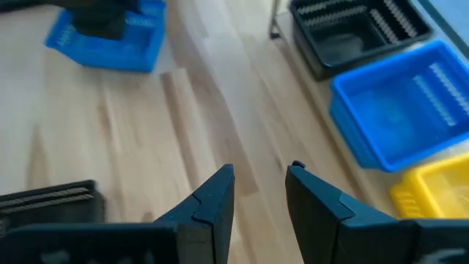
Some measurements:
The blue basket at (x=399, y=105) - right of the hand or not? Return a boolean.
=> true
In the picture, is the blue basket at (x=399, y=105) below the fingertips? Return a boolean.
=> false
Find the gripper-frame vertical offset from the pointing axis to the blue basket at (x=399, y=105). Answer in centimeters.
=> down by 2.9 centimetres
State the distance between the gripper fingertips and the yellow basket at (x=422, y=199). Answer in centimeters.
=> 20.4 centimetres
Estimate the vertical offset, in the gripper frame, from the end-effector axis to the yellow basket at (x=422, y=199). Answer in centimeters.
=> down by 8.1 centimetres
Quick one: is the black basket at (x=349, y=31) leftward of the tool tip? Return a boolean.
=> false
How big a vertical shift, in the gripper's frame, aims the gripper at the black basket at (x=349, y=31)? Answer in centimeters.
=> up by 7.6 centimetres
